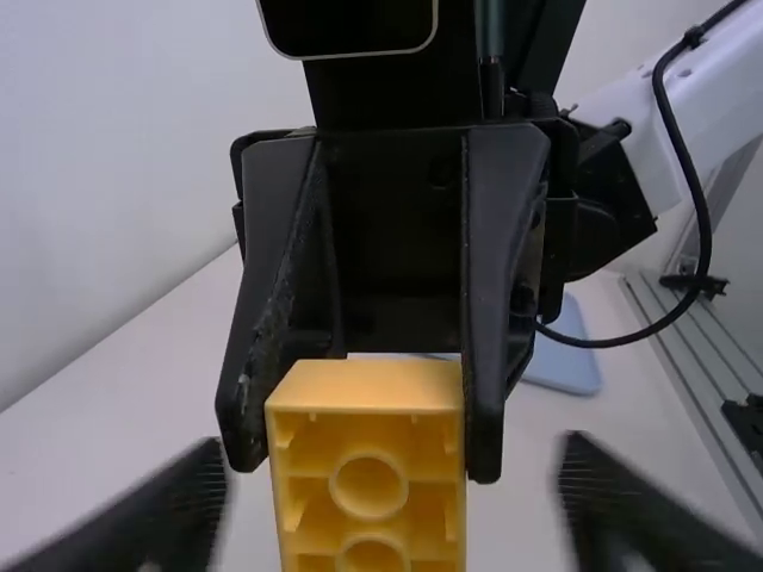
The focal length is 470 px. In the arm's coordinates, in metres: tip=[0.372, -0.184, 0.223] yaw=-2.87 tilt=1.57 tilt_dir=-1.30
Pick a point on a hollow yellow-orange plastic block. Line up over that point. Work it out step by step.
Hollow yellow-orange plastic block: pixel (358, 387)
Where the gripper would land: below the image
Gap right in the image ≈ -0.008 m
Gap up in the image ≈ -0.007 m (as if seen from straight overhead; perspective puts the point's pixel above the landing spot)
Image right, in the arm's axes = (cos(yaw), sin(yaw)) = (cos(-2.87), sin(-2.87)) = (-0.963, -0.268)
Image up, in the arm's axes = (-sin(yaw), cos(yaw)) = (0.268, -0.963)
Move = gap right * image right + gap up * image up = -0.008 * (-0.963, -0.268) + (-0.007) * (0.268, -0.963) = (0.006, 0.009) m
New position = tip + move = (0.372, -0.184) + (0.006, 0.009) = (0.378, -0.175) m
Length of the move = sqrt(0.006^2 + 0.009^2) = 0.011 m
Lined up before moving (within 0.02 m)? 0.011 < 0.02, so yes
